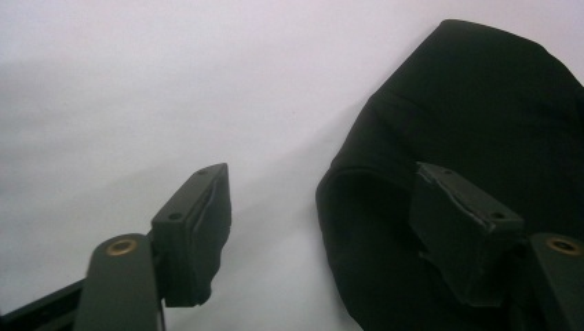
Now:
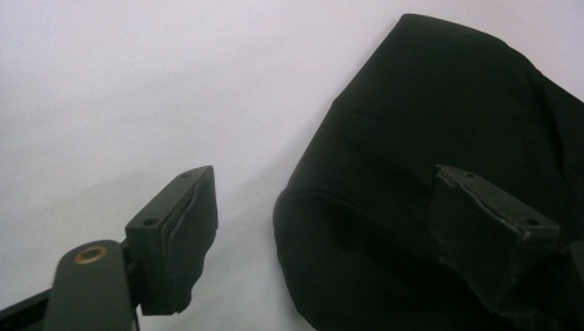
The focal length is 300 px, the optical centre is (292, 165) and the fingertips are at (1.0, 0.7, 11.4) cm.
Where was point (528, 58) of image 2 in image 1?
[564, 64]
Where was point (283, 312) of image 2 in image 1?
[329, 300]
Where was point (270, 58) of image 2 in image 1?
[312, 56]
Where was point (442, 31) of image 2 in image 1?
[481, 35]
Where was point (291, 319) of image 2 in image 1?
[336, 307]
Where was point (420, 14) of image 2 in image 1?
[462, 20]
